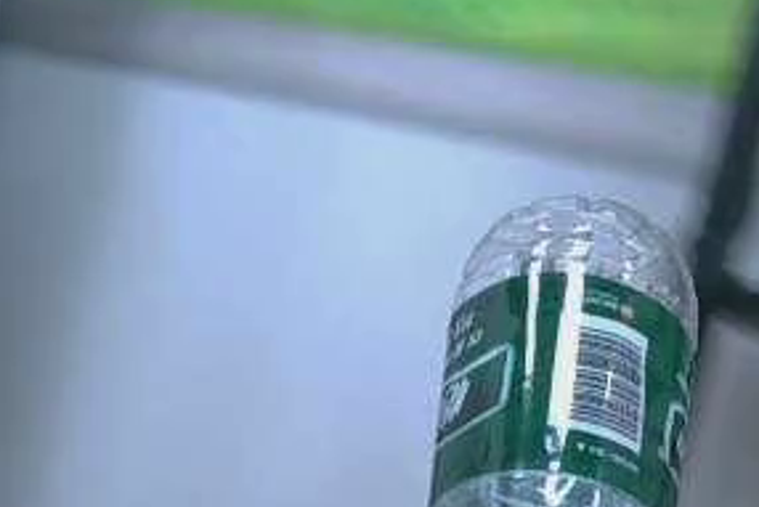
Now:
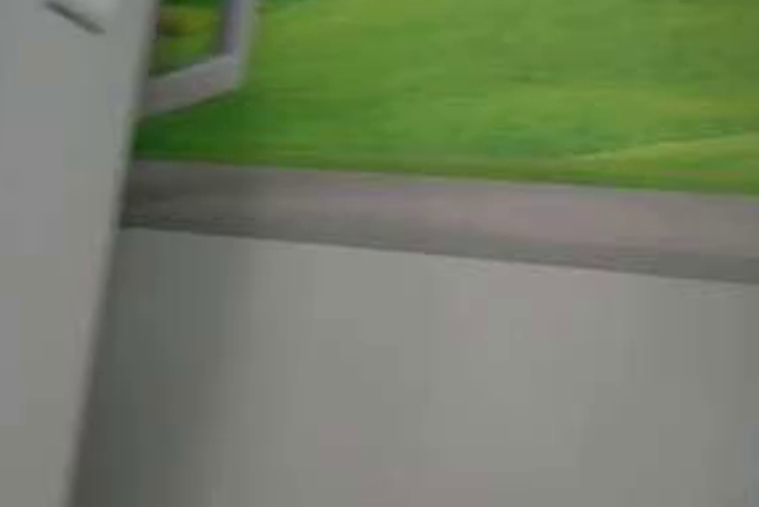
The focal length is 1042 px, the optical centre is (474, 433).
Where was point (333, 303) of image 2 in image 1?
[215, 152]
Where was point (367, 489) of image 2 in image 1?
[238, 345]
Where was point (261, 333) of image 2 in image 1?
[142, 176]
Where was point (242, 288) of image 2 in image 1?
[125, 127]
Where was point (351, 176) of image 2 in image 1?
[242, 19]
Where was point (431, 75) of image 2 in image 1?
out of view
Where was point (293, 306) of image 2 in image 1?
[175, 151]
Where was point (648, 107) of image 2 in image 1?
out of view
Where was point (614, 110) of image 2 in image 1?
out of view
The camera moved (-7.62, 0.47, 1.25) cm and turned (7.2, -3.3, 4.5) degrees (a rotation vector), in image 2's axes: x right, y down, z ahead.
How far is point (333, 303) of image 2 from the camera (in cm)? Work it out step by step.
Match in image 1: (215, 152)
Lens distortion: small
Without the rotation = (215, 152) rotated by (-7.2, 3.3, -4.5) degrees = (268, 309)
Parallax in x = 268 - 333 = -65 px
Pixels from centre = 268 - 474 = -206 px
Depth = (focal length * move right - pixels from centre * move ahead) / parallax = (1042 * (-7.62) - (-206) * 1.25) / (-65) = (-7940.04 - (-257.5)) / (-65) = -7682.54 / (-65) = 118.2 cm
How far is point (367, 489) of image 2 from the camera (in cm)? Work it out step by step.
Match in image 1: (238, 345)
Lens distortion: small
Without the rotation = (238, 345) rotated by (-7.2, 3.3, -4.5) degrees = (300, 493)
Parallax in x = 300 - 367 = -67 px
Pixels from centre = 300 - 474 = -174 px
Depth = (focal length * move right - pixels from centre * move ahead) / parallax = (1042 * (-7.62) - (-174) * 1.25) / (-67) = (-7940.04 - (-217.5)) / (-67) = -7722.54 / (-67) = 115.3 cm
